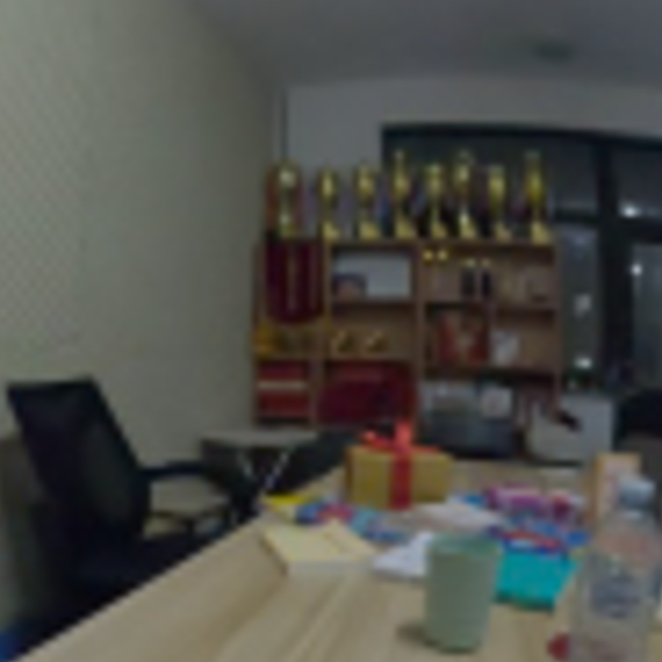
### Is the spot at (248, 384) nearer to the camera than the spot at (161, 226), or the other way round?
The spot at (161, 226).

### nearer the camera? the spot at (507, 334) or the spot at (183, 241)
The spot at (183, 241).

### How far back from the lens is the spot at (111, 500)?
187 cm.

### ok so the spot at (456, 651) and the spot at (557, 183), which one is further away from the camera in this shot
The spot at (557, 183).

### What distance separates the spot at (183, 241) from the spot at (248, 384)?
110 cm.

